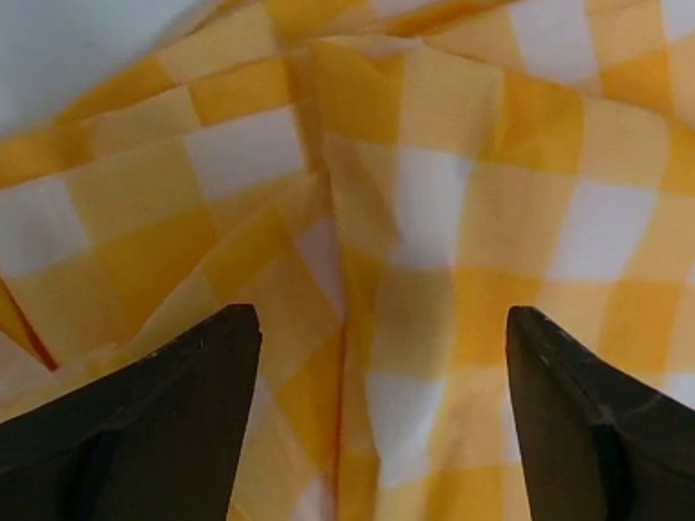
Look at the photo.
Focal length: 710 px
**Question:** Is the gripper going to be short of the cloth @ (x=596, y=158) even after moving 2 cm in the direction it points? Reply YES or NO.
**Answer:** YES.

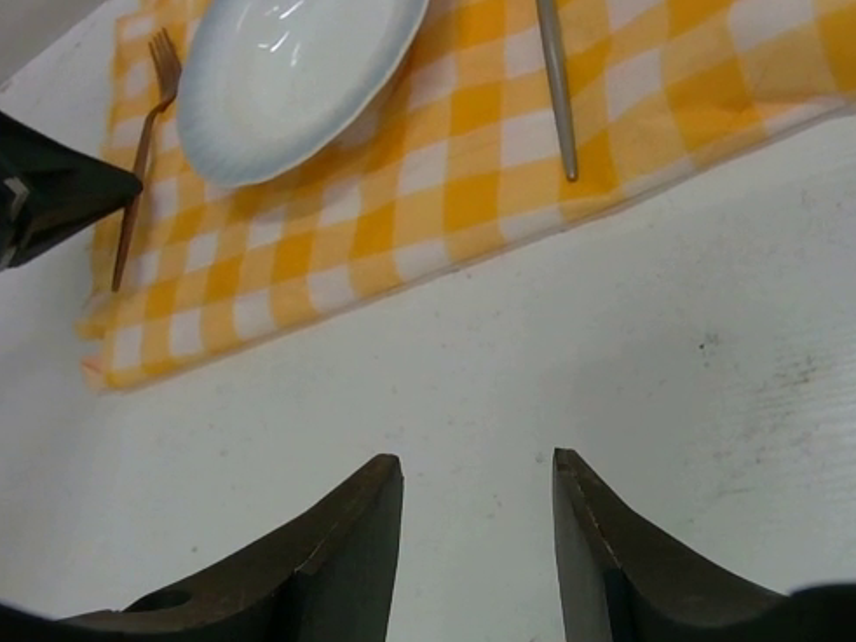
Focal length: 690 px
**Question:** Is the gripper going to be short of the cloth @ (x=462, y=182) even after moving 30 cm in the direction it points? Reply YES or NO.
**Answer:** NO.

